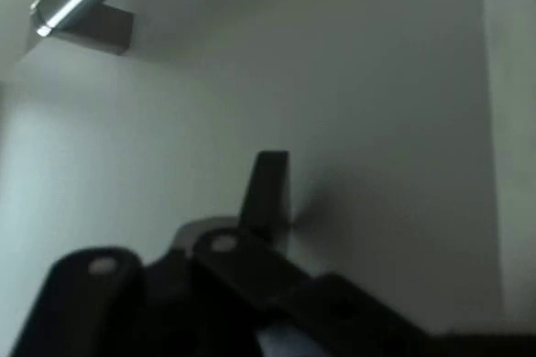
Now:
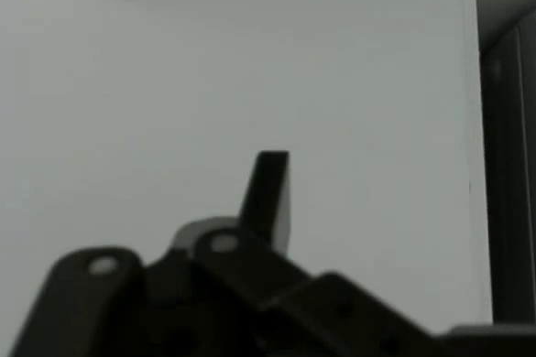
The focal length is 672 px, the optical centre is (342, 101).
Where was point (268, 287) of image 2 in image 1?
on the gripper
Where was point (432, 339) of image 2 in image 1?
on the gripper
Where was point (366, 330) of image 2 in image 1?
on the gripper
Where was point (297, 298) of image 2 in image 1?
on the gripper
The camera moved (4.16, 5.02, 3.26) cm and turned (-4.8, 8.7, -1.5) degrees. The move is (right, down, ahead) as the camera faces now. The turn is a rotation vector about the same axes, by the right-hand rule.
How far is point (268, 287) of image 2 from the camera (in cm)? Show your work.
In image 1: it moves with the camera, so can't triangulate
Depth by eye ≈ 9.9 cm
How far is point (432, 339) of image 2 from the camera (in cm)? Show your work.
In image 1: it moves with the camera, so can't triangulate
Depth by eye ≈ 8.4 cm
